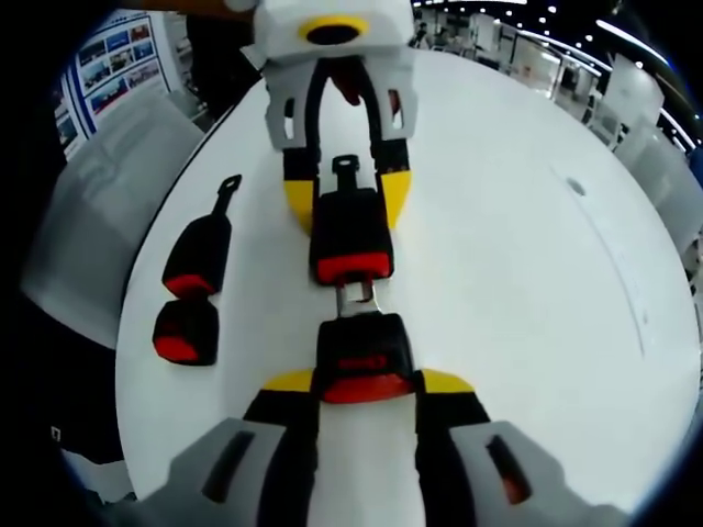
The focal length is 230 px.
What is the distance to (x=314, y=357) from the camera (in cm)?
13.4

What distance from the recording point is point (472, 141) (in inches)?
9.99

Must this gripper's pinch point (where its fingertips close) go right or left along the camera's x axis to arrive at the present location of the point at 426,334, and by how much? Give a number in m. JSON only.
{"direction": "right", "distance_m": 0.038}

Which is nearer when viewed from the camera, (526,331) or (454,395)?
(454,395)

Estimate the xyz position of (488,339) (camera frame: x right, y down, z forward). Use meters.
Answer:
(0.084, 0.047, 0.131)

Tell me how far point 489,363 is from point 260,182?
267 mm

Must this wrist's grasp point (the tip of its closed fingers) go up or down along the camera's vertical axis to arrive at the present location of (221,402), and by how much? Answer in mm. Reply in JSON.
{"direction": "down", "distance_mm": 29}

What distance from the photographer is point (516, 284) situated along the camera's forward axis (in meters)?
0.148

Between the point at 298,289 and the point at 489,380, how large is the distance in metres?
0.142

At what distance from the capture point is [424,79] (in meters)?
0.437

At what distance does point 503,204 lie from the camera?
190mm

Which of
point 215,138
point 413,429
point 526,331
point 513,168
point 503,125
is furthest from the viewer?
point 215,138

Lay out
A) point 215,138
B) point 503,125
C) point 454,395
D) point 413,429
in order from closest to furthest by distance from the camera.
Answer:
1. point 454,395
2. point 413,429
3. point 503,125
4. point 215,138

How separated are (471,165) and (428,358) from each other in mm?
214

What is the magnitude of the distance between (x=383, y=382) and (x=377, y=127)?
0.145 m

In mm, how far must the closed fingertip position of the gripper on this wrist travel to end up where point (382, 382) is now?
26

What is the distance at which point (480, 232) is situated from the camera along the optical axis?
174 millimetres

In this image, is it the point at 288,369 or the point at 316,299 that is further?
the point at 316,299

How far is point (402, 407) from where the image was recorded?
0.378 ft

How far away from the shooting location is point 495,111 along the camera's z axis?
332 millimetres

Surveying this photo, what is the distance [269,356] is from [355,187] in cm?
15.0

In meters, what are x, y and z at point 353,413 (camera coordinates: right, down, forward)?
(-0.004, 0.084, 0.115)

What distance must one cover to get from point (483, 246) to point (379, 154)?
4.25 inches

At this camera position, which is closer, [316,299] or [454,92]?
[316,299]

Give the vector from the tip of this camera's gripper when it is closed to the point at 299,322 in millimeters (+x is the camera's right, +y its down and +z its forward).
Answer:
(-44, -27, 20)

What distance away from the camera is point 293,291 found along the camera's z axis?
157 mm

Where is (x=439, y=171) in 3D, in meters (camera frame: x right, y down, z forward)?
(0.083, -0.101, 0.216)
